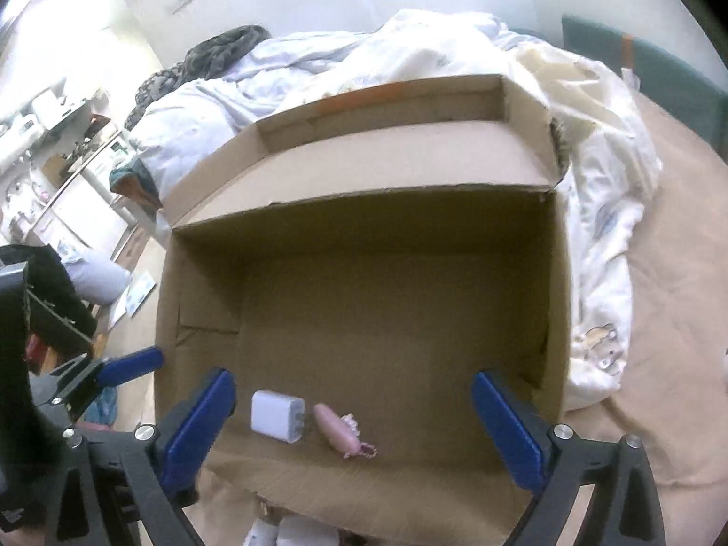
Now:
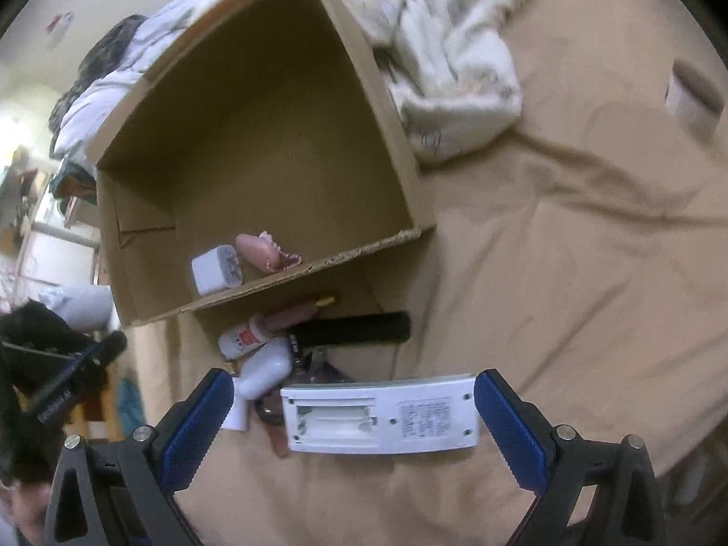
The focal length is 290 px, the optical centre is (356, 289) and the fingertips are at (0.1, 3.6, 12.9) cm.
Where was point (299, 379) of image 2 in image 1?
out of view
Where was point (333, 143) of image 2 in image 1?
[455, 361]
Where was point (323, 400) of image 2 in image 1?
out of view
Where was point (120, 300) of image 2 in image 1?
[159, 400]
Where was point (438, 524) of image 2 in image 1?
out of view
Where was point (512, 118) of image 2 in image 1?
[613, 392]
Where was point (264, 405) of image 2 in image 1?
out of view
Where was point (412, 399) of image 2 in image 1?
out of view
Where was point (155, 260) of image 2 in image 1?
[209, 366]
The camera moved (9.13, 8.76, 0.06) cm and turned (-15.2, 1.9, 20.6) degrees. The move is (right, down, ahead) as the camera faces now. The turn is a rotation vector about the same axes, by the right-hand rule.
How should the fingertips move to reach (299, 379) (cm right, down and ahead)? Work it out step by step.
Match in image 1: out of view, so can't triangulate
Depth by eye ≈ 20.6 cm
Right of the camera ≈ -4.2 cm
Down from the camera ≈ 6.7 cm
From the fingertips = (right, down, depth) - fingertips = (-4.2, 6.7, 20.6) - (0.1, 3.6, 12.9) = (-4.3, 3.1, 7.7) cm
Would closing now pinch that exact spot? no
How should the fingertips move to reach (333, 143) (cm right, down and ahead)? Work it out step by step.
Match in image 1: (455, 361)
Lens distortion: too large to triangulate
Depth by eye ≈ 21.0 cm
Right of the camera ≈ -1.8 cm
Down from the camera ≈ -11.7 cm
From the fingertips = (right, down, depth) - fingertips = (-1.8, -11.7, 21.0) - (0.1, 3.6, 12.9) = (-1.9, -15.3, 8.1) cm
Would closing now pinch that exact spot? no
